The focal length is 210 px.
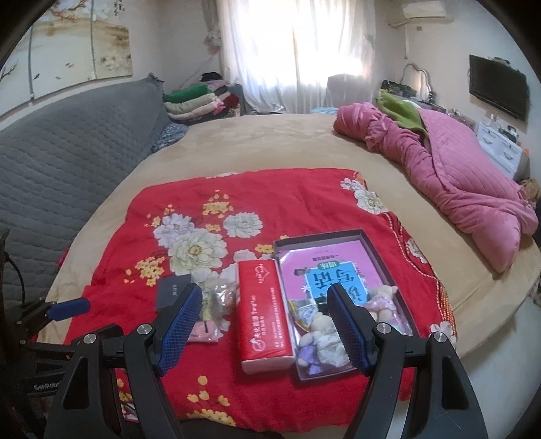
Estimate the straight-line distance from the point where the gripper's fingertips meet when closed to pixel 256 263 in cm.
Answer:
23.1

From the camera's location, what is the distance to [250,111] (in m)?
2.349

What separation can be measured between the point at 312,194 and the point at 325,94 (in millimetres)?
2577

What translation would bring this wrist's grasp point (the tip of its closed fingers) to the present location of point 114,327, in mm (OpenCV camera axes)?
(-153, 60, 21)

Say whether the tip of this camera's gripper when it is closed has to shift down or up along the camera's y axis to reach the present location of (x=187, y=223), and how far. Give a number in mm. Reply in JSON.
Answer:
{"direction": "up", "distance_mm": 61}

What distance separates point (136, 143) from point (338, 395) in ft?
4.982

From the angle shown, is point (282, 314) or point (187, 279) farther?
point (187, 279)

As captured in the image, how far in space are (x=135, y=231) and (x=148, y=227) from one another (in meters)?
0.048

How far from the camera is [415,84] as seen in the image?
2075 mm

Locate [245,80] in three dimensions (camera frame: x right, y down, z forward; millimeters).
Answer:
(-264, -1943, 2166)

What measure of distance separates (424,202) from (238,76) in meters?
2.604

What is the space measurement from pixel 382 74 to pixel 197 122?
109.66 inches

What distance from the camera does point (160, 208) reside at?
2.130 feet

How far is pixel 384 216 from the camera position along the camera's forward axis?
20.97 inches

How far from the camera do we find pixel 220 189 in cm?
69.3

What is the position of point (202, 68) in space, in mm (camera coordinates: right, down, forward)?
(-825, -2103, 2000)

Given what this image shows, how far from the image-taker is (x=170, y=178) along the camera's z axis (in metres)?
0.842

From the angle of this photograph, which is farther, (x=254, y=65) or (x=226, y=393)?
(x=254, y=65)

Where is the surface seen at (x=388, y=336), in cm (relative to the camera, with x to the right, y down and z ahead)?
(5.2, 4.5, 6.9)

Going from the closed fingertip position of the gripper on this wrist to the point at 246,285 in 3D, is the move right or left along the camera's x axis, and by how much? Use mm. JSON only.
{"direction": "left", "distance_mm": 33}

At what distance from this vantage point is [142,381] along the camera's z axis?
0.048 meters

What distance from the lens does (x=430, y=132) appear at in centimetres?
68.0

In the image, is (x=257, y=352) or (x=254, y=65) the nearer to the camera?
(x=257, y=352)

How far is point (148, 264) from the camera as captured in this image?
47.1 cm

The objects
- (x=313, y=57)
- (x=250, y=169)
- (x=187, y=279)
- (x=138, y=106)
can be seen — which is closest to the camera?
(x=187, y=279)

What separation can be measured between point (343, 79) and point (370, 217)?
280.0 cm

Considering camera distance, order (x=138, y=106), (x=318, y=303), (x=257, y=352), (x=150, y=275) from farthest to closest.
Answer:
1. (x=138, y=106)
2. (x=150, y=275)
3. (x=318, y=303)
4. (x=257, y=352)
